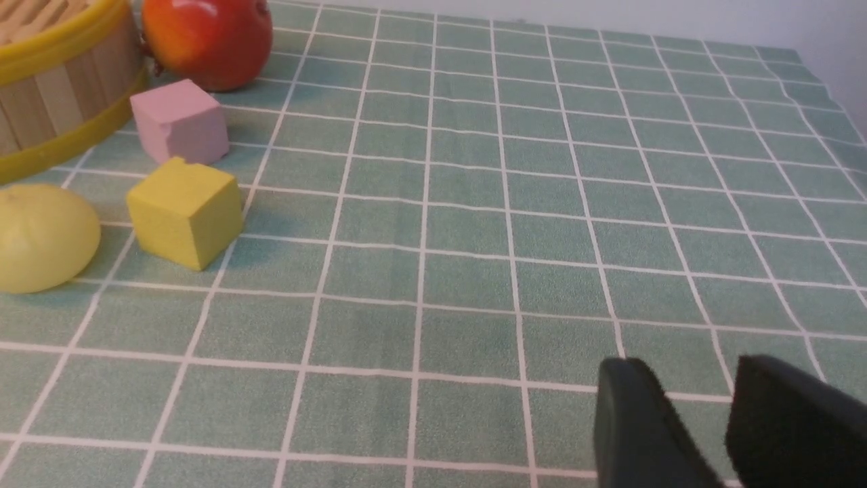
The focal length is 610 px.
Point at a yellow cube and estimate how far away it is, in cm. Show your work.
Pixel: (185, 200)
Endpoints: (166, 258), (202, 165)
Apparent size = sqrt((202 - 166)^2 + (258 - 165)^2) = 100 px
Physical size: about 4.8 cm
Depth = focal length * physical size / apparent size = 610 * 4.8 / 100 = 29.3 cm
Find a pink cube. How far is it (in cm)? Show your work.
Pixel: (176, 110)
Endpoints: (140, 136), (223, 115)
Apparent size = sqrt((223 - 140)^2 + (136 - 115)^2) = 86 px
Physical size: about 4.8 cm
Depth = focal length * physical size / apparent size = 610 * 4.8 / 86 = 34.0 cm
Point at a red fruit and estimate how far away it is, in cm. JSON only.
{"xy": [208, 36], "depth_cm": 36.7}
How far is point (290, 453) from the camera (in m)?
0.235
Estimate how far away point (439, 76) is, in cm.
46.1
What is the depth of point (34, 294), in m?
0.277
